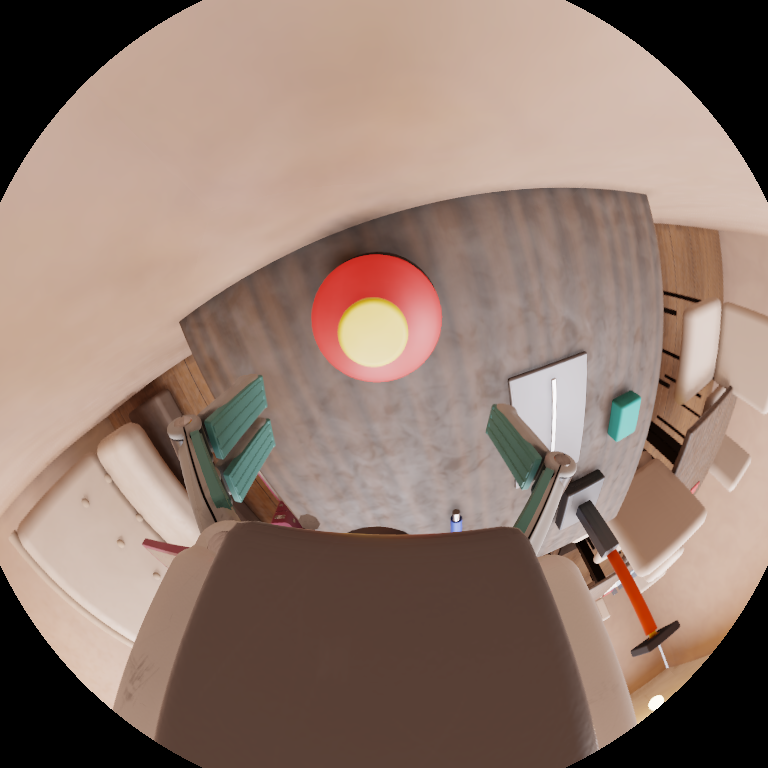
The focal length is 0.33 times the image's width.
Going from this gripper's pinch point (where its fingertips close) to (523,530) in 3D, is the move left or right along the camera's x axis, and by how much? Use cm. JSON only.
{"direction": "right", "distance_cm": 4.2}

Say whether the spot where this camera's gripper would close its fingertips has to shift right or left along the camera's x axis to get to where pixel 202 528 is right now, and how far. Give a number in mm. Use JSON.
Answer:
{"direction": "left", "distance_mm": 41}

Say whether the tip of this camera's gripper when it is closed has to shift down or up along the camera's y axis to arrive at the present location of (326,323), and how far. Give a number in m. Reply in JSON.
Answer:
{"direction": "up", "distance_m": 0.066}

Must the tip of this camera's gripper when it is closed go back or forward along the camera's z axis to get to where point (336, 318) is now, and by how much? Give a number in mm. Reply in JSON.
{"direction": "forward", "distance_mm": 64}

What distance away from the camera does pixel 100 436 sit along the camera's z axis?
3.874 ft

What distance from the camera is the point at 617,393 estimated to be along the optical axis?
1.039ft

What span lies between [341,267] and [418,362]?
10.1 cm

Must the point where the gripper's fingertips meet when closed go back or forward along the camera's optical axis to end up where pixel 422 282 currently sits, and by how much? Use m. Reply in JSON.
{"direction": "forward", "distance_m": 0.056}

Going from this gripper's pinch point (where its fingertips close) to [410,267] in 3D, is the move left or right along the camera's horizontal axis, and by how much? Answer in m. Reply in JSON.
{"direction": "right", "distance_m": 0.023}

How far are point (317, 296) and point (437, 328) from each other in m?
0.10

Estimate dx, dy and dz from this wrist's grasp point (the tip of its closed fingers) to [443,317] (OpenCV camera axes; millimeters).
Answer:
(71, -93, 149)

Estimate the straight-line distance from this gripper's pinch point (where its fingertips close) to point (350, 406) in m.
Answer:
0.20

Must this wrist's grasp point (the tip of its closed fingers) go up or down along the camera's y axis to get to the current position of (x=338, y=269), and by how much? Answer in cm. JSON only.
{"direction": "up", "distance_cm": 10.7}

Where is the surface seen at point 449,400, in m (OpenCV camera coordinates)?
(0.084, 0.021, 0.322)

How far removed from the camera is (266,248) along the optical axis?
0.643ft

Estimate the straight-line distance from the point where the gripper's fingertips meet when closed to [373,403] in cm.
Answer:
19.3

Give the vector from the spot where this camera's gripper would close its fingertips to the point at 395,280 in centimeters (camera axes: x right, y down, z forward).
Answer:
(1.1, -9.6, 5.3)

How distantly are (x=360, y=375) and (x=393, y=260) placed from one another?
0.10 meters

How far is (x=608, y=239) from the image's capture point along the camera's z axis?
22.3 cm

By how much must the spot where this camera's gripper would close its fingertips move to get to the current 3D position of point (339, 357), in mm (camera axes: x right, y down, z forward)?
(-34, -39, 79)
